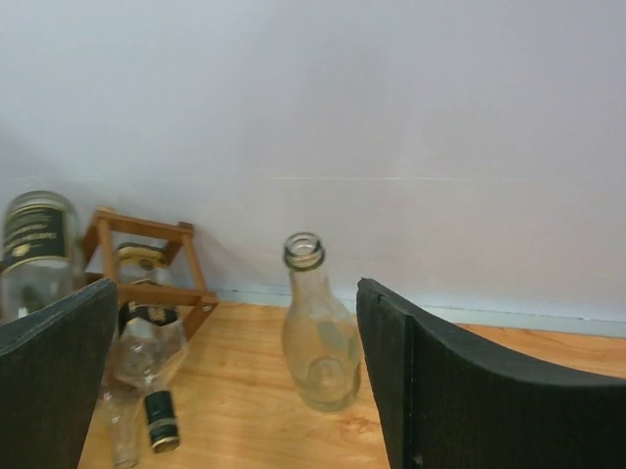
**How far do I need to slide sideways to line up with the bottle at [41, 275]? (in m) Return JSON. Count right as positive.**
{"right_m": -0.203}

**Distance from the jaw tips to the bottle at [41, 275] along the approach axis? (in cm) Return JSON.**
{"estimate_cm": 15.3}

